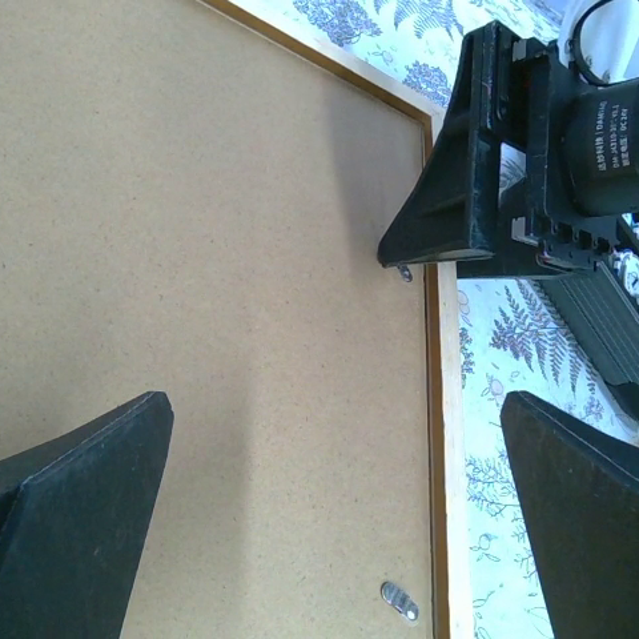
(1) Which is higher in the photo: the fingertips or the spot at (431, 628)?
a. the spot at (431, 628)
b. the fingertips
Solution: b
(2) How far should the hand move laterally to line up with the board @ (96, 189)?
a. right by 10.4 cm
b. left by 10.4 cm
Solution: b
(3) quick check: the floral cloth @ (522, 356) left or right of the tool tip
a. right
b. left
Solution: a
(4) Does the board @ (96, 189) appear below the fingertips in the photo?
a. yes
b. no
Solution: b
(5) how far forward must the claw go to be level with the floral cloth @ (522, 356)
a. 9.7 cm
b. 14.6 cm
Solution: b
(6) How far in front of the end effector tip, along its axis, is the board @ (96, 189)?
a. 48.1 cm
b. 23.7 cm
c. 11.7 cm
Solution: c
